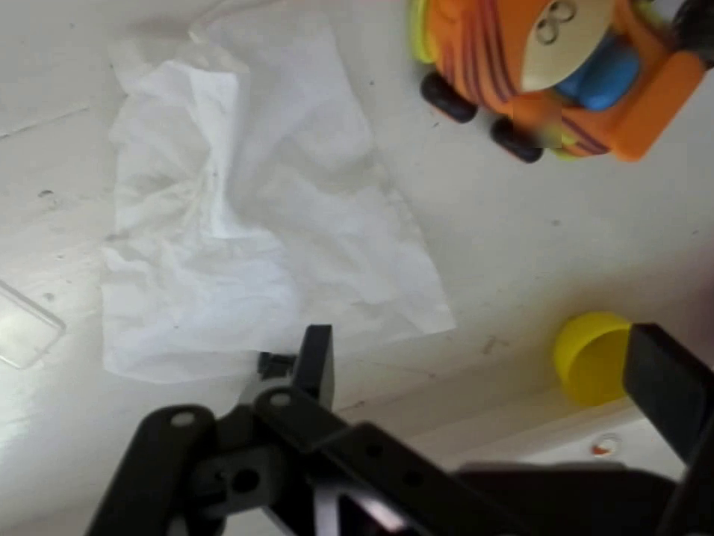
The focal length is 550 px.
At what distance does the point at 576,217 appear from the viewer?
318mm

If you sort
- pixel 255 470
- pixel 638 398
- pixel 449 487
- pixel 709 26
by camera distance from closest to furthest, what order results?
pixel 449 487, pixel 255 470, pixel 638 398, pixel 709 26

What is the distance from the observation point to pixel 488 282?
0.33m

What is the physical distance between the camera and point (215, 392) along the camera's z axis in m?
0.34

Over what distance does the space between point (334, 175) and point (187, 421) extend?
195mm

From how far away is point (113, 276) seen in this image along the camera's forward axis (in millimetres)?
296

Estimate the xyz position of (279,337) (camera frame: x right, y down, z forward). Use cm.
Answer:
(-4.5, 4.1, 32.4)

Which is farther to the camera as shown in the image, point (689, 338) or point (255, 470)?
point (689, 338)

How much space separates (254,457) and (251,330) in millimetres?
210

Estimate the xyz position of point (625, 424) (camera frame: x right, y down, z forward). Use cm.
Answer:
(15.1, 8.8, 30.1)

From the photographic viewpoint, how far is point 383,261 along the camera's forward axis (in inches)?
12.22

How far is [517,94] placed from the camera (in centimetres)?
22.7

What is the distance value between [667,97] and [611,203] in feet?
0.31

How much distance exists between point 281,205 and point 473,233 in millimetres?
111

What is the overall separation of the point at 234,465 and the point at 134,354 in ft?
0.76

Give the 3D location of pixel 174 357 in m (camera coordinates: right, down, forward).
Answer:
(-0.106, 0.052, 0.324)

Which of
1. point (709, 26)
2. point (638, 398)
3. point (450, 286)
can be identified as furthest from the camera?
point (450, 286)

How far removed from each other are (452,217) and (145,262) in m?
0.17

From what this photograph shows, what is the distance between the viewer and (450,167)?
29.3cm

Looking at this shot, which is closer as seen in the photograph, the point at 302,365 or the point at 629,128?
the point at 302,365

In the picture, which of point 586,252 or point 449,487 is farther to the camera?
point 586,252

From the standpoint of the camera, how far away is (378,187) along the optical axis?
291mm

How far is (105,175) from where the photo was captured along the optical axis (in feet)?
0.89
